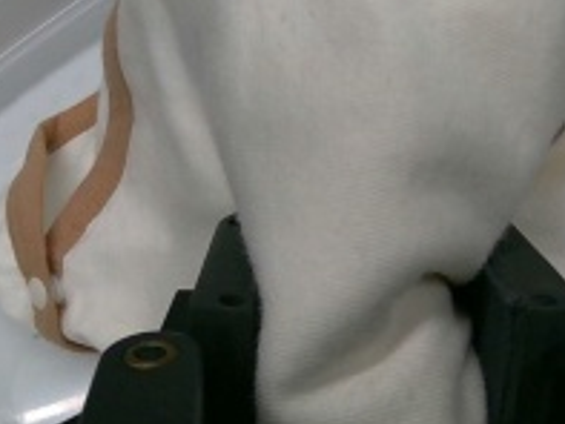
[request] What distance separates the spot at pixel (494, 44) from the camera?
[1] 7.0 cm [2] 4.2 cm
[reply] 1
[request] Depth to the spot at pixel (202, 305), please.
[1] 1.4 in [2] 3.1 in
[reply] 2
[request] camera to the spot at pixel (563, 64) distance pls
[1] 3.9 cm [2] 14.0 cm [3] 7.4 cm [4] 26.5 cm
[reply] 3
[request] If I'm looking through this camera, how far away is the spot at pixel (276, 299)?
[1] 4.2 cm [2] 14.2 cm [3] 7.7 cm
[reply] 3
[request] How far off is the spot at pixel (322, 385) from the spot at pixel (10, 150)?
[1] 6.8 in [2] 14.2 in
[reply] 1
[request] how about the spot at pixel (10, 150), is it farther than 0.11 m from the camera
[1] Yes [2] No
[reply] 1
